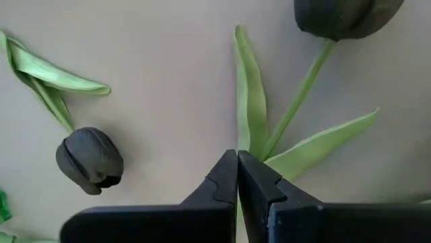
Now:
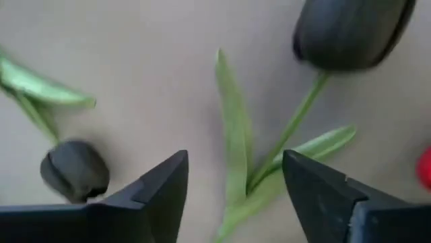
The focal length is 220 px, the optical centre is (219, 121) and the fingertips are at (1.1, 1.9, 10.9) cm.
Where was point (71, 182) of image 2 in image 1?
[86, 169]
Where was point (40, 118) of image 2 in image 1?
[55, 107]
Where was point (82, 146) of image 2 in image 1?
[96, 132]
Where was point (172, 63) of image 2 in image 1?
[188, 44]
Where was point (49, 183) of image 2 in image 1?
[64, 169]
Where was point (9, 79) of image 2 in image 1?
[26, 68]
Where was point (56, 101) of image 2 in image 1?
[71, 89]
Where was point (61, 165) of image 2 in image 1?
[76, 150]
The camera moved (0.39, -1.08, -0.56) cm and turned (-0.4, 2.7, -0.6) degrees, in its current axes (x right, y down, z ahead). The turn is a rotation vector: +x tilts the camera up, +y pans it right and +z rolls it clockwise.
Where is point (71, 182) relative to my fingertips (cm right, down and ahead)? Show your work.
Match in image 1: (86, 169)
Lens distortion: small
Without the rotation = (86, 169) rotated by (0.4, -2.7, 0.6) degrees = (71, 167)
Shift in y = 167 − 182 = -15 px
Pixels from centre = 167 − 121 = 46 px
Depth = (focal length × move down − pixels from centre × move ahead) ÷ shift = (220 × (-1.08) − 46 × (-0.56)) ÷ (-15) = (-237.6 − (-25.76)) ÷ (-15) = -211.84 ÷ (-15) = 14.1 cm
Right of the camera = (x − centre x) × depth ÷ focal length = (71 − 219) × 14.1 ÷ 220 = -9.5 cm
Down from the camera = (y − centre y) × depth ÷ focal length = (182 − 121) × 14.1 ÷ 220 = 3.9 cm
Offset = (right, down, depth) − fingertips = (-9.5, 3.9, 14.1) − (1.1, 1.9, 10.9) = (-10.6, 2.0, 3.2) cm
Between the fingers? no
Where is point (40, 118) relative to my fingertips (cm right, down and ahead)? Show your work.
Match in image 1: (55, 107)
Lens distortion: small
Without the rotation = (55, 107) rotated by (0.4, -2.7, 0.6) degrees = (38, 103)
Shift in y = 103 − 118 = -15 px
Pixels from centre = 103 − 121 = -18 px
Depth = (focal length × move down − pixels from centre × move ahead) ÷ shift = (220 × (-1.08) − (-18) × (-0.56)) ÷ (-15) = (-237.6 − 10.08) ÷ (-15) = -247.68 ÷ (-15) = 16.5 cm
Right of the camera ≈ -13.7 cm
Down from the camera ≈ -0.2 cm
Offset = (right, down, depth) − fingertips = (-13.7, -0.2, 16.5) − (1.1, 1.9, 10.9) = (-14.8, -2.1, 5.6) cm
Between the fingers? no
